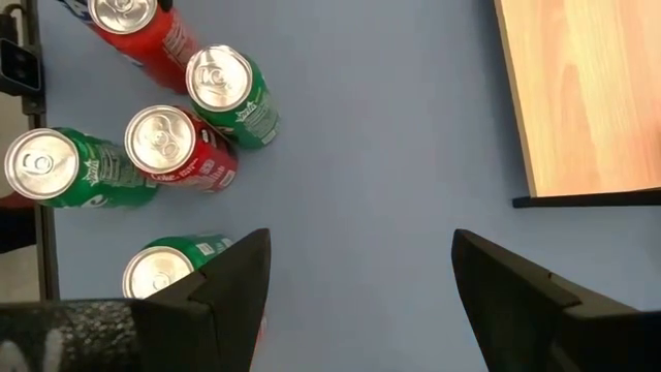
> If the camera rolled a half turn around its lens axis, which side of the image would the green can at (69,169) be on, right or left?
right
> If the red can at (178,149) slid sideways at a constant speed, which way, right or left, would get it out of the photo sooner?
left
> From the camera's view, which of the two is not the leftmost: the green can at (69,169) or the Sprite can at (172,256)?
the Sprite can
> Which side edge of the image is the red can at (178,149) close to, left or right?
left
